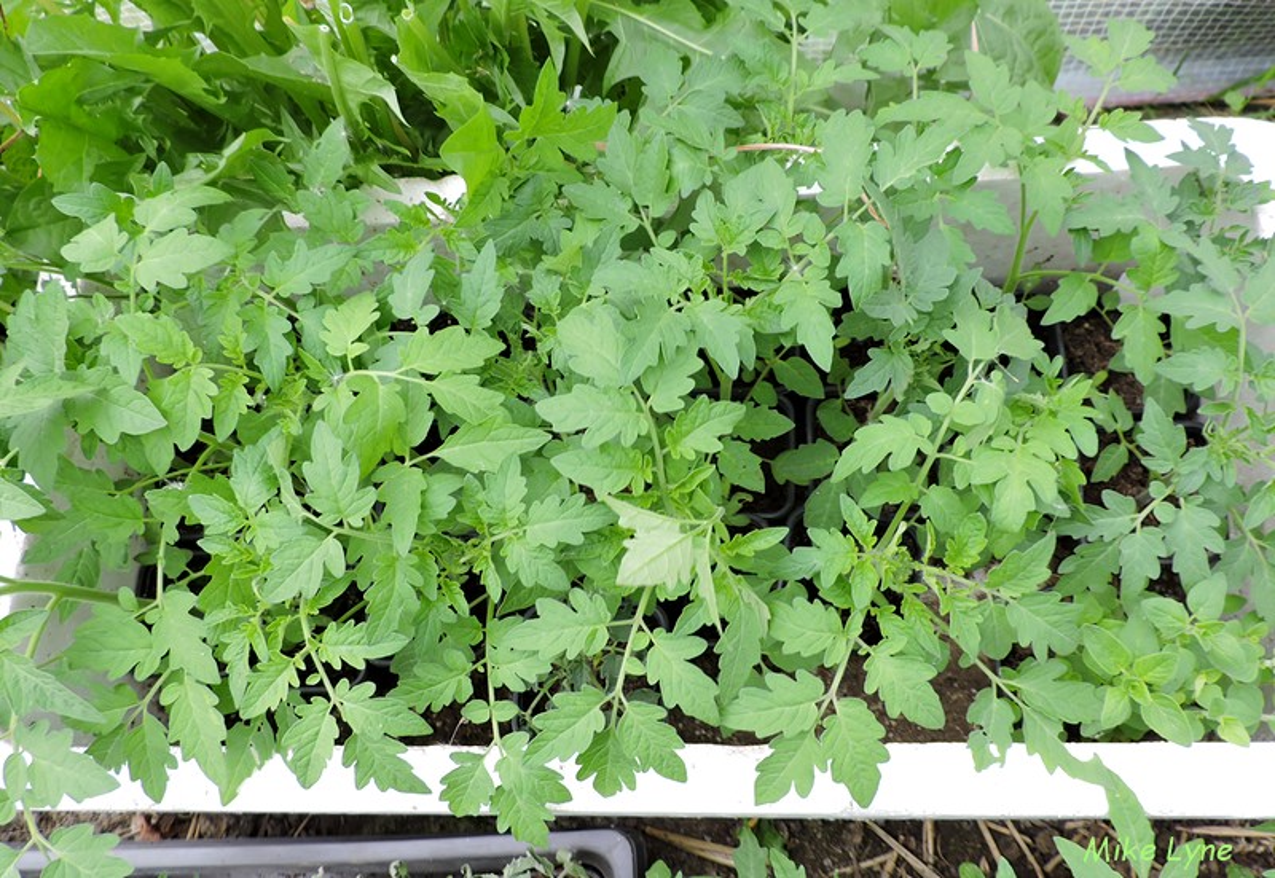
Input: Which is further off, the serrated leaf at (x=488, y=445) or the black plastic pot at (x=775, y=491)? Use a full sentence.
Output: Seen from the camera, of the serrated leaf at (x=488, y=445) and the black plastic pot at (x=775, y=491) the further one is the black plastic pot.
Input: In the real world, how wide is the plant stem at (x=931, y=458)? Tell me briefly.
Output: Measured across, the plant stem at (x=931, y=458) comes to 0.5 cm.
